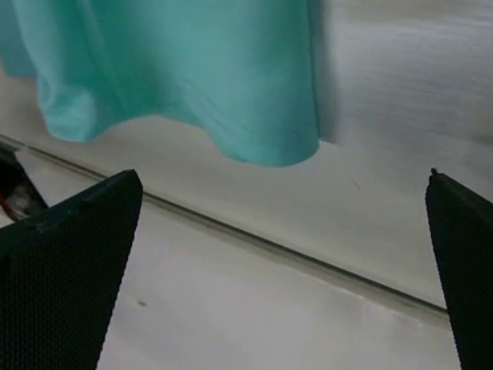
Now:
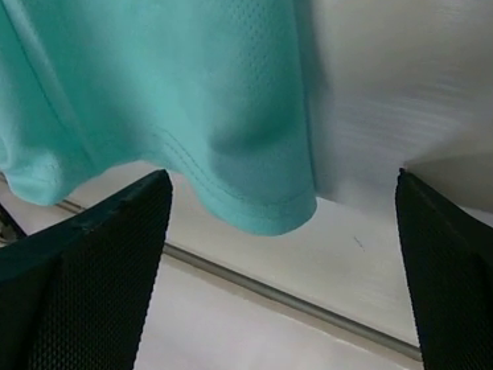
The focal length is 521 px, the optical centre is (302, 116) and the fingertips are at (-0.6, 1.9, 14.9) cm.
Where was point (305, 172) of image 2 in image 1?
[310, 113]
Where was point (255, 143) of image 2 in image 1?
[266, 77]
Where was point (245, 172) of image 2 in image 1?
[257, 107]
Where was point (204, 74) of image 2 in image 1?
[225, 15]
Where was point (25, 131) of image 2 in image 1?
[67, 71]
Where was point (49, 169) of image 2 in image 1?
[86, 109]
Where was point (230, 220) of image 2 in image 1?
[242, 153]
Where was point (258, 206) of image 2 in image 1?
[266, 137]
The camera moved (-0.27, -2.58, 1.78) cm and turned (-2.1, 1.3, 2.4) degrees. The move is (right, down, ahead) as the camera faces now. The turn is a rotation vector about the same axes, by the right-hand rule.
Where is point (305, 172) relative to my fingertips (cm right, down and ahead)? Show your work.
Same point in image 1: (310, 113)
Lens distortion: small
With the camera's turn undone = (310, 113) rotated by (2.1, -1.3, -2.4) degrees = (298, 94)
Parallax in y = 94 - 172 = -78 px
Pixels from centre = 94 - 116 = -22 px
Depth = (focal length * move down - pixels from centre * move ahead) / parallax = (521 * (-2.58) - (-22) * 1.78) / (-78) = (-1344.18 - (-39.16)) / (-78) = -1305.02 / (-78) = 16.7 cm
Right of the camera = (x - centre x) * depth / focal length = (305 - 302) * 16.7 / 521 = 0.1 cm
Down from the camera = (y - centre y) * depth / focal length = (172 - 116) * 16.7 / 521 = 1.8 cm
From the fingertips = (right, down, depth) - fingertips = (0.1, 1.8, 16.7) - (-0.6, 1.9, 14.9) = (0.7, -0.1, 1.8) cm
If I closed now, would that point be between the fingertips? maybe
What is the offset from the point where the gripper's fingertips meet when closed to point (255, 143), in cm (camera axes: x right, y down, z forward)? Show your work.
Same point in image 1: (266, 77)
Lens distortion: small
With the camera's turn undone = (266, 77) rotated by (2.1, -1.3, -2.4) degrees = (252, 59)
Parallax in y = 59 - 143 = -84 px
Pixels from centre = 59 - 116 = -57 px
Depth = (focal length * move down - pixels from centre * move ahead) / parallax = (521 * (-2.58) - (-57) * 1.78) / (-84) = (-1344.18 - (-101.46)) / (-84) = -1242.72 / (-84) = 14.8 cm
Right of the camera = (x - centre x) * depth / focal length = (255 - 302) * 14.8 / 521 = -1.3 cm
Down from the camera = (y - centre y) * depth / focal length = (143 - 116) * 14.8 / 521 = 0.8 cm
From the fingertips = (right, down, depth) - fingertips = (-1.3, 0.8, 14.8) - (-0.6, 1.9, 14.9) = (-0.7, -1.1, -0.1) cm
If I closed now, would that point be between the fingertips? maybe
